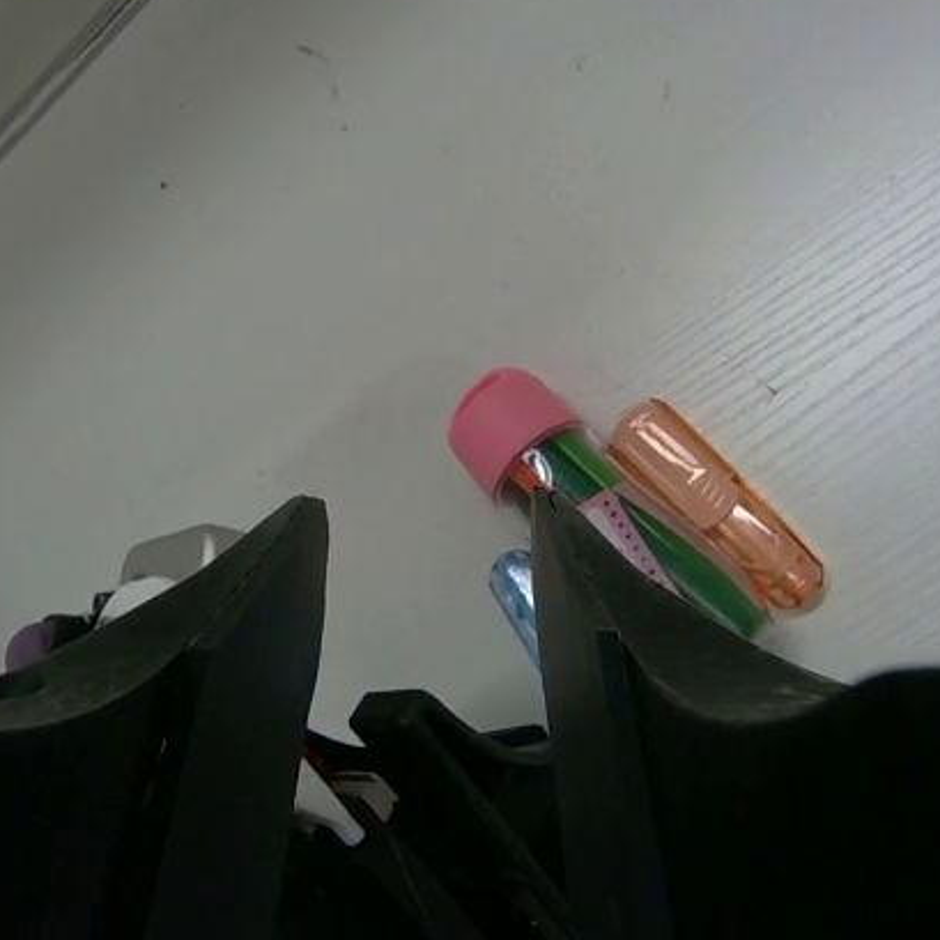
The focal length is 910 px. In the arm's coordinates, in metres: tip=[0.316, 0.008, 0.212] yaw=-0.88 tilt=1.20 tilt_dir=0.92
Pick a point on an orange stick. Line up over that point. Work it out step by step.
Orange stick: at (715, 504)
Going straight down, the gripper lands at: (699, 572)
Error right in the picture ≈ 0.003 m
Error up in the picture ≈ 0.022 m
Picture right, in the arm's axes = (cos(yaw), sin(yaw)) = (cos(-0.88), sin(-0.88)) = (0.637, -0.771)
Picture up, in the arm's axes = (-sin(yaw), cos(yaw)) = (0.771, 0.637)
Move = error right · picture right + error up · picture up = 0.003 · (0.637, -0.771) + 0.022 · (0.771, 0.637) = (0.019, 0.012) m
New position = tip + move = (0.316, 0.008) + (0.019, 0.012) = (0.335, 0.020) m
Length of the move = √(0.019² + 0.012²) = 0.022 m
Lined up already (within 0.02 m)? 0.022 ≥ 0.02, so no
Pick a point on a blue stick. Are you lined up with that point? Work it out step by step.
Blue stick: at (513, 591)
Going straight down, the gripper lands at: (699, 572)
Error right in the picture ≈ -0.071 m
Error up in the picture ≈ -0.004 m
Picture right, in the arm's axes = (cos(yaw), sin(yaw)) = (cos(-0.88), sin(-0.88)) = (0.637, -0.771)
Picture up, in the arm's axes = (-sin(yaw), cos(yaw)) = (0.771, 0.637)
Move = error right · picture right + error up · picture up = -0.071 · (0.637, -0.771) + (-0.004) · (0.771, 0.637) = (-0.048, 0.052) m
New position = tip + move = (0.316, 0.008) + (-0.048, 0.052) = (0.268, 0.060) m
Length of the move = √((-0.048)² + 0.052²) = 0.071 m
Lined up (within 0.02 m)? 0.071 ≥ 0.02, so no
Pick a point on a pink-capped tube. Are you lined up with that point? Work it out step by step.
Pink-capped tube: at (513, 430)
Going straight down, the gripper lands at: (699, 572)
Error right in the picture ≈ -0.055 m
Error up in the picture ≈ 0.048 m
Picture right, in the arm's axes = (cos(yaw), sin(yaw)) = (cos(-0.88), sin(-0.88)) = (0.637, -0.771)
Picture up, in the arm's axes = (-sin(yaw), cos(yaw)) = (0.771, 0.637)
Move = error right · picture right + error up · picture up = -0.055 · (0.637, -0.771) + 0.048 · (0.771, 0.637) = (0.002, 0.073) m
New position = tip + move = (0.316, 0.008) + (0.002, 0.073) = (0.318, 0.081) m
Length of the move = √(0.002² + 0.073²) = 0.073 m
Lined up (within 0.02 m)? 0.073 ≥ 0.02, so no
